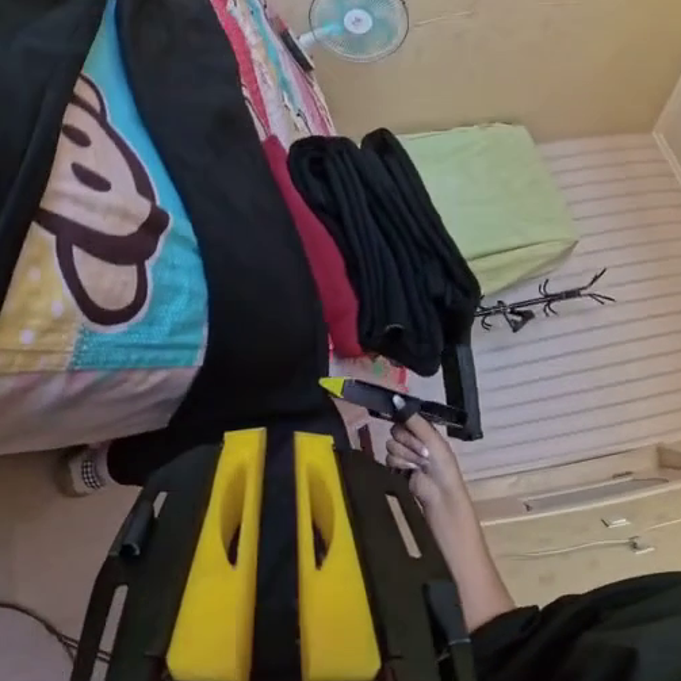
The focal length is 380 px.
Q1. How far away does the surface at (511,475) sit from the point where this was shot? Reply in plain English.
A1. Measured from the camera, the surface at (511,475) is 2.516 m away.

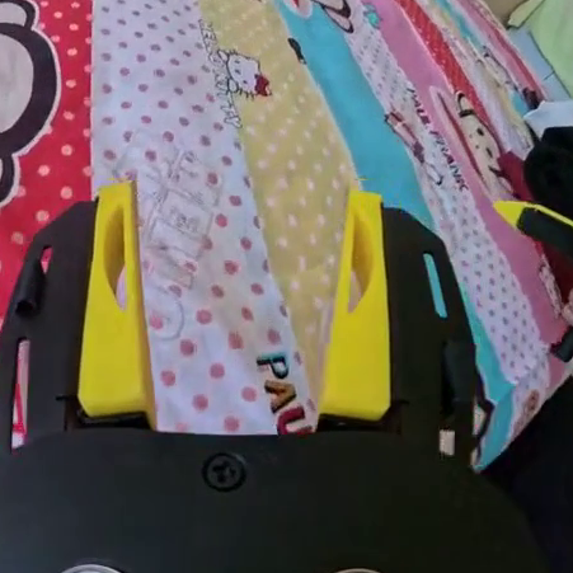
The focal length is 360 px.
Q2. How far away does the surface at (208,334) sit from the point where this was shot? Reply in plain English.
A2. Measured from the camera, the surface at (208,334) is 0.220 m away.

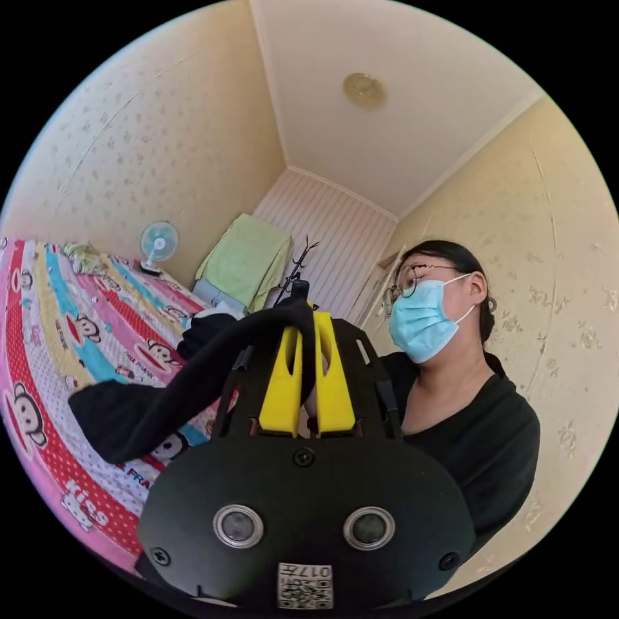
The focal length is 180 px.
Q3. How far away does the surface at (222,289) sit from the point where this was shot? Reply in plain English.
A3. Measured from the camera, the surface at (222,289) is 2.422 m away.

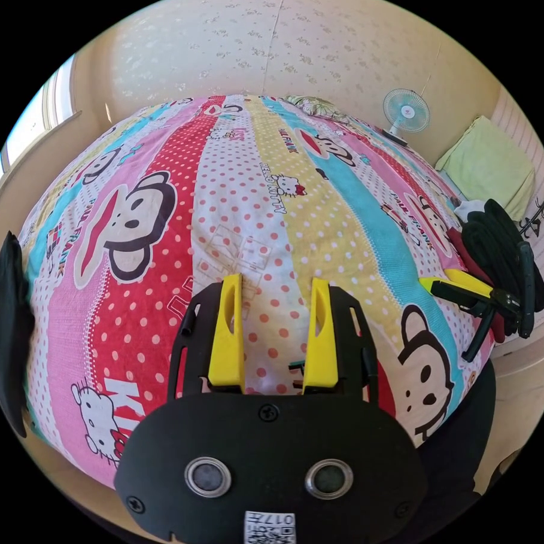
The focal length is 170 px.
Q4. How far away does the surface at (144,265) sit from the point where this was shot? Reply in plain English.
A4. Measured from the camera, the surface at (144,265) is 0.159 m away.

